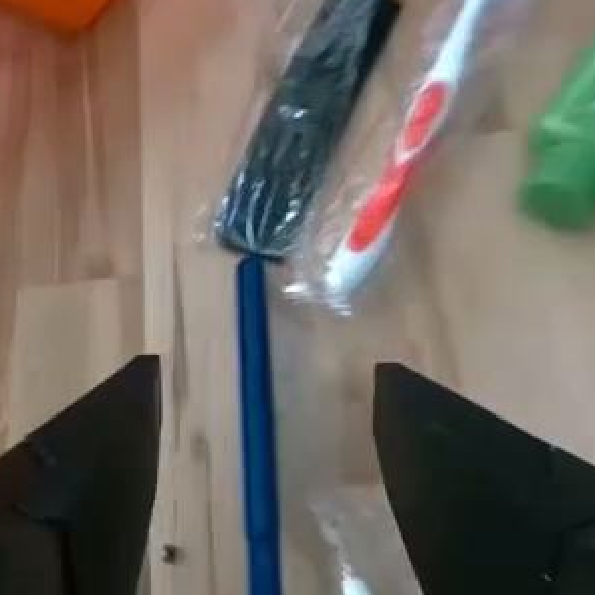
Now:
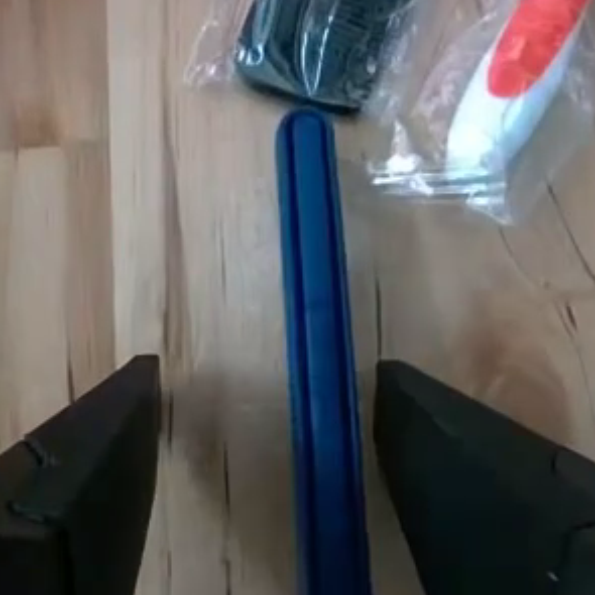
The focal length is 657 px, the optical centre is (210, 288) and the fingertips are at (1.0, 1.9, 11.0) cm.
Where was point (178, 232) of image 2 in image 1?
[182, 334]
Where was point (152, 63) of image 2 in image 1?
[168, 231]
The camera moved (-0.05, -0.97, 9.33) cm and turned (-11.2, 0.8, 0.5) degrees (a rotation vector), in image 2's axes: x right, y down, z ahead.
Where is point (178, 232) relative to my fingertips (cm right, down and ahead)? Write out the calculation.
Match in image 1: (182, 334)
Lens distortion: too large to triangulate
Estimated depth ≈ 12.2 cm
Right of the camera = (x − centre x) × depth / focal length = (178 − 210) × 12.2 / 657 = -0.6 cm
Down from the camera = (y − centre y) × depth / focal length = (232 − 288) × 12.2 / 657 = -1.0 cm
Offset = (right, down, depth) − fingertips = (-0.6, -1.0, 12.2) − (1.0, 1.9, 11.0) = (-1.6, -2.9, 1.2) cm
Would the fingertips close on that exact spot? no
